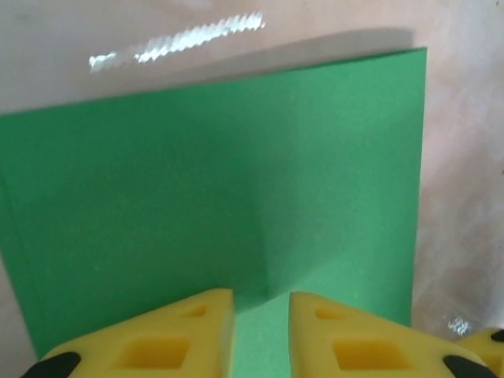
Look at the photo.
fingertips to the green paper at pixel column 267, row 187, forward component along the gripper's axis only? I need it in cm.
1.0 cm
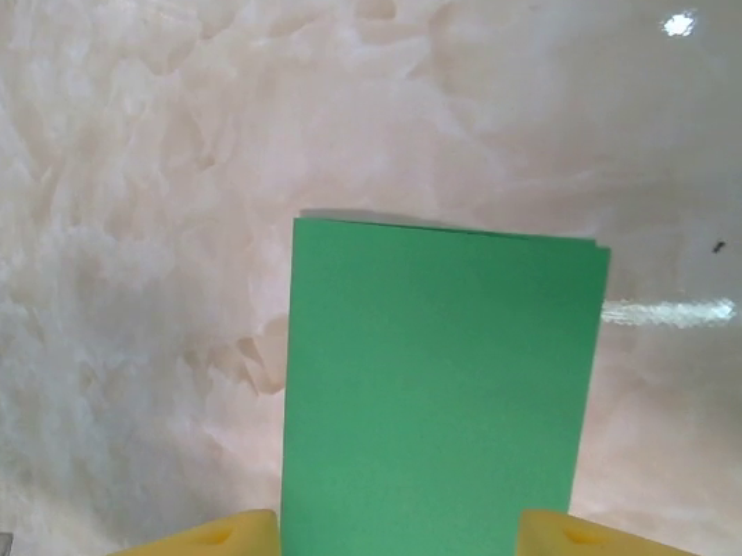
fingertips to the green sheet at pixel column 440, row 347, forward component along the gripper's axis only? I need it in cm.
6.2 cm
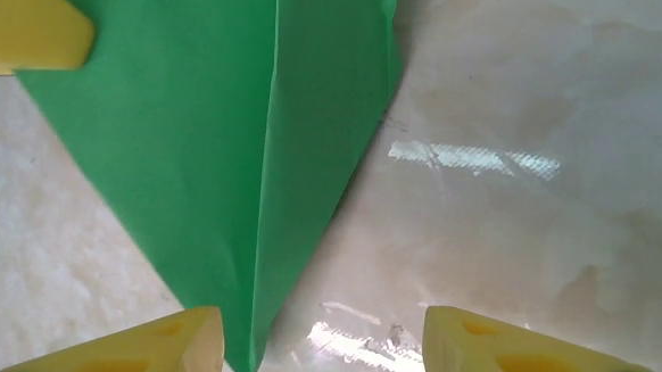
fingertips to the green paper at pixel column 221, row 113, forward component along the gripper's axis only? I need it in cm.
5.8 cm
